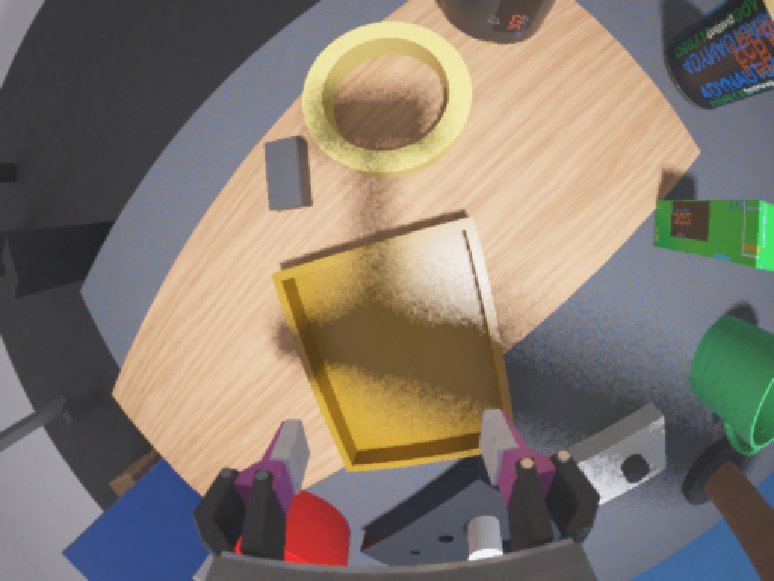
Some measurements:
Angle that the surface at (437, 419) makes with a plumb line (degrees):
90°
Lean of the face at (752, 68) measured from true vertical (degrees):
0°
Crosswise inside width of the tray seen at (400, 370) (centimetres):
11.6 centimetres
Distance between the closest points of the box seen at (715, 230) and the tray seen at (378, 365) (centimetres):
13.3 centimetres
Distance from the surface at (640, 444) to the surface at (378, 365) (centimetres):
22.3 centimetres
